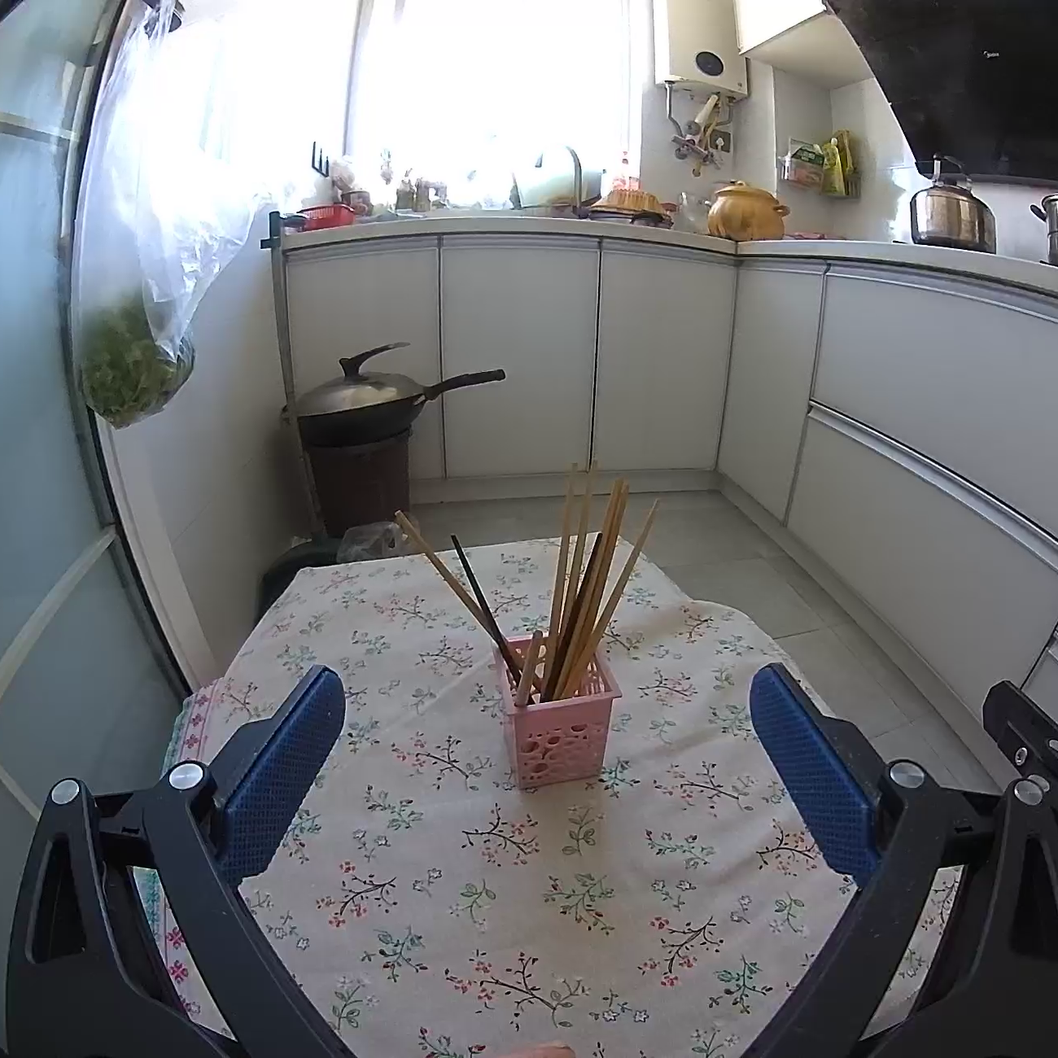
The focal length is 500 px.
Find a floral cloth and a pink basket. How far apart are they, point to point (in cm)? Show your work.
Floral cloth: at (652, 905), depth: about 26.4 cm
Pink basket: at (557, 740), depth: about 33.7 cm
Difference in the image plane: about 12.1 cm
Depth difference = 33.7 - 26.4 = 7.3 cm
Straight-line distance = sqrt(difference in the image plane^2 + depth difference^2) = sqrt(12.1^2 + 7.3^2) = 14.1 cm
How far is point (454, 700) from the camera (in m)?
0.43
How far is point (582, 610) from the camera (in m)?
0.37
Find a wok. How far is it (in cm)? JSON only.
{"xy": [362, 405], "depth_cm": 91.1}
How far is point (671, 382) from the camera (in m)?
1.33
